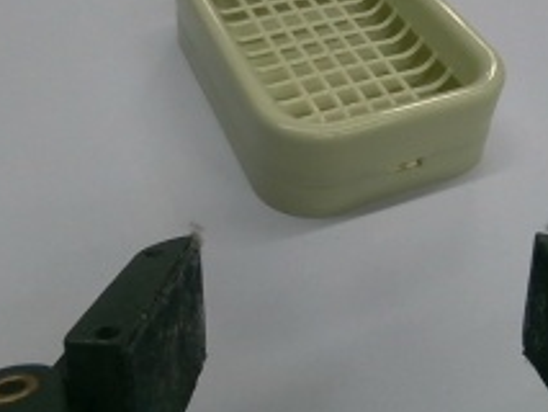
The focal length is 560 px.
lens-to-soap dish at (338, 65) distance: 20 cm.
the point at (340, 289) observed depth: 16 cm.
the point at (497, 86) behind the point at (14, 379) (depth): 10 cm.
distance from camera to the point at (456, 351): 15 cm.
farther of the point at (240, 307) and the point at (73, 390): The point at (240, 307).
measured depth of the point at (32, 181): 19 cm.
